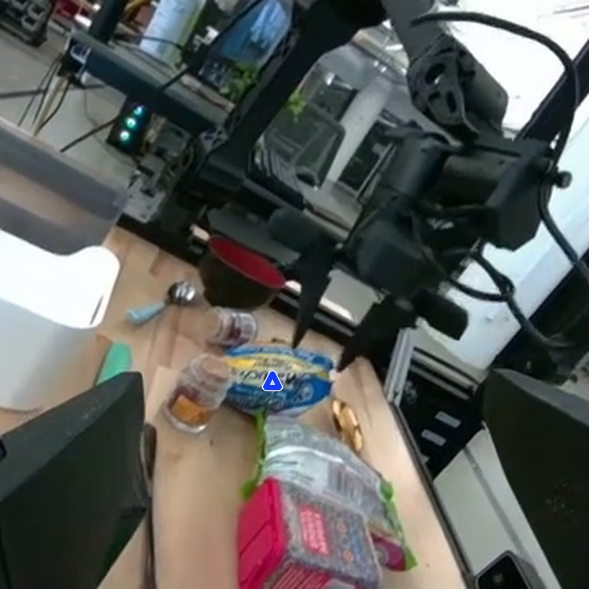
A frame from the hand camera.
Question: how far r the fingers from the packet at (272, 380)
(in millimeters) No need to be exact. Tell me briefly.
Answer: The fingertips are 376 mm from the packet at (272, 380).

